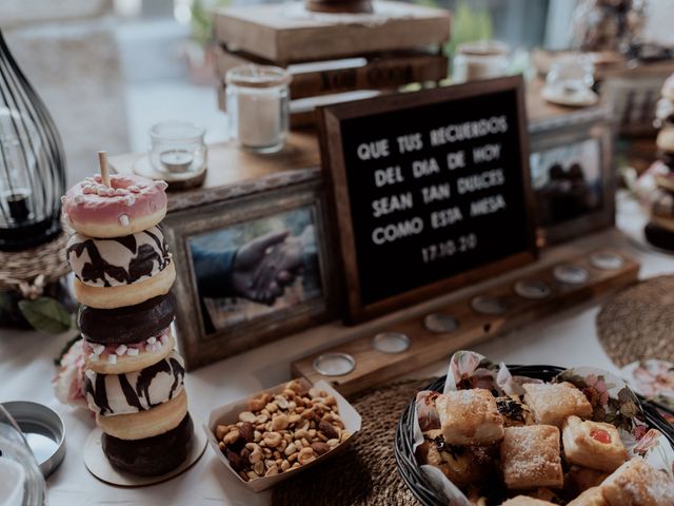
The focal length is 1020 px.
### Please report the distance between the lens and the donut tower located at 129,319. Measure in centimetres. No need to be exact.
89

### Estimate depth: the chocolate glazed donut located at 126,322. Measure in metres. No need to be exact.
0.89

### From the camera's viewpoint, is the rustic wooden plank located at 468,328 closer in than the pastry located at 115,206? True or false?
false

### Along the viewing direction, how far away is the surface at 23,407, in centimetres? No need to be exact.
98

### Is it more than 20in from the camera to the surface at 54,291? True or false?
true

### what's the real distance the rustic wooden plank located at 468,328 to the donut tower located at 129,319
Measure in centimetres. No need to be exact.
41

